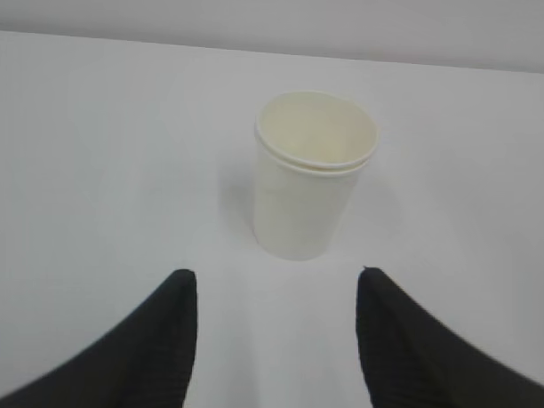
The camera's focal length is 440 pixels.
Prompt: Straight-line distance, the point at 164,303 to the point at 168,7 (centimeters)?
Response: That's roughly 43.6 centimetres.

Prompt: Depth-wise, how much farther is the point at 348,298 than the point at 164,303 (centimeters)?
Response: Around 16.5 centimetres, I think.

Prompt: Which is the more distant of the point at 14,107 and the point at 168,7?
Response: Farther: the point at 168,7

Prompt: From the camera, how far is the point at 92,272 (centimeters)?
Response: About 24.9 centimetres from the camera.

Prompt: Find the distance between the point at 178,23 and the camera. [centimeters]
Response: It's 47.1 centimetres away.

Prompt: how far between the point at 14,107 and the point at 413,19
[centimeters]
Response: Close to 41.4 centimetres.

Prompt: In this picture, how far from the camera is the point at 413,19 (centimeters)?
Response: Maybe 49.1 centimetres.

